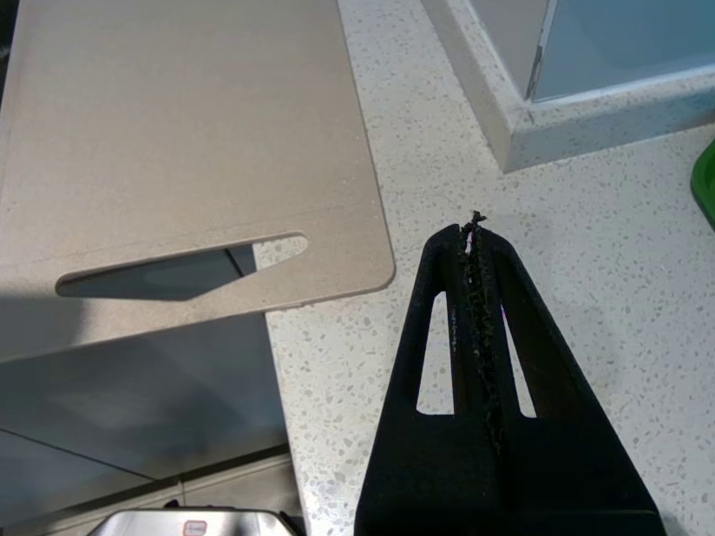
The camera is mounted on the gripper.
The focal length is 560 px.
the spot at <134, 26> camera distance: 20.2 in
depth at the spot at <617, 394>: 13.4 in
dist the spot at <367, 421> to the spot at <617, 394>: 6.2 in
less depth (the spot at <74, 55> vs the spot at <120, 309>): the spot at <120, 309>
